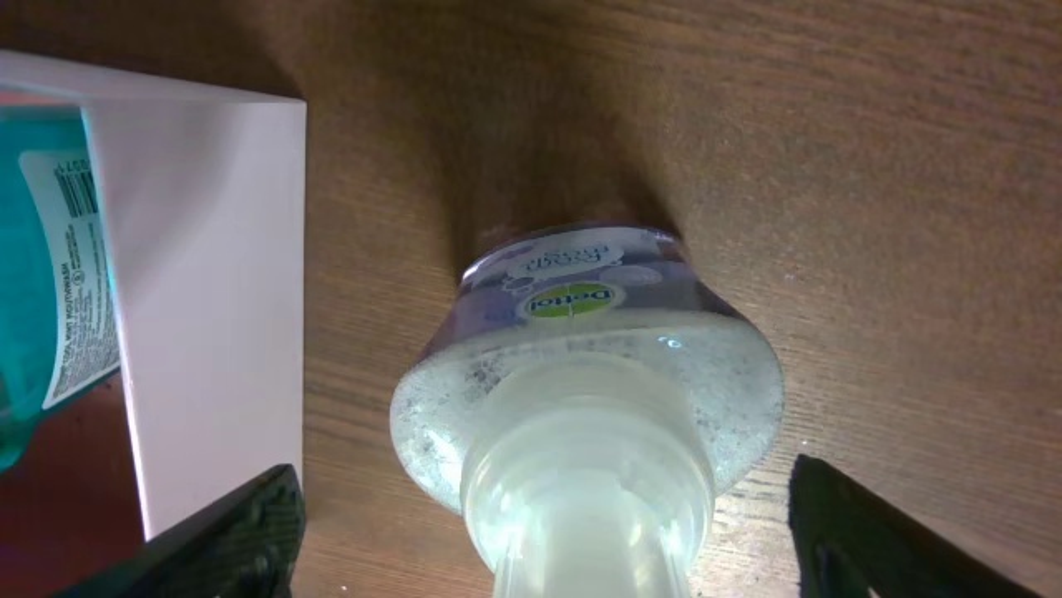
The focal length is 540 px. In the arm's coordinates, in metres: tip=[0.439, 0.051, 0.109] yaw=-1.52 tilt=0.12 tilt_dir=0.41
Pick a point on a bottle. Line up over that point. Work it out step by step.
Bottle: at (57, 309)
Going straight down, the gripper lands at: (540, 293)
Error right in the image ≈ -0.097 m
Error up in the image ≈ 0.027 m, ignoring height (the point only appears below the landing spot because of the viewpoint)
Image right, in the arm's axes = (cos(yaw), sin(yaw)) = (cos(-1.52), sin(-1.52)) = (0.051, -0.999)
Image up, in the arm's axes = (-sin(yaw), cos(yaw)) = (0.999, 0.051)
Move = error right · image right + error up · image up = -0.097 · (0.051, -0.999) + 0.027 · (0.999, 0.051) = (0.022, 0.098) m
Target = tip + move = (0.439, 0.051) + (0.022, 0.098) = (0.461, 0.149) m
Distance to move = √(0.022² + 0.098²) = 0.100 m
Lined up to begin with (within 0.02 m)? 0.100 ≥ 0.02, so no
